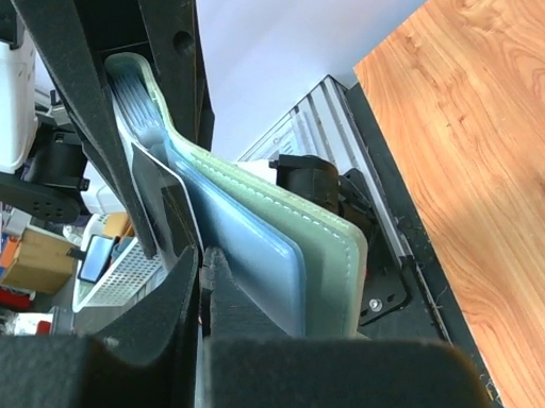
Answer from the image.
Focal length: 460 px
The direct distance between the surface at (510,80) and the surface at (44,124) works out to 48.1 cm.
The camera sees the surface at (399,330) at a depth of 47.3 cm.
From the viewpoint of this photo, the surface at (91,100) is 16.8 cm away.
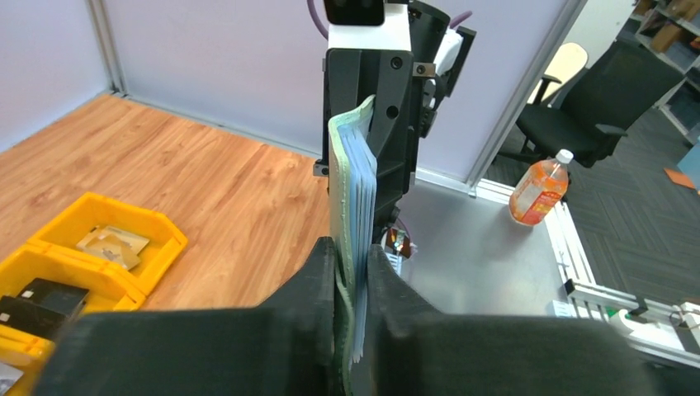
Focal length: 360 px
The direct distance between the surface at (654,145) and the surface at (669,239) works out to 164.3 cm.
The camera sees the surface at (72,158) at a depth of 74.5 cm.
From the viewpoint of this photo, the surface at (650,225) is 256.8 cm away.
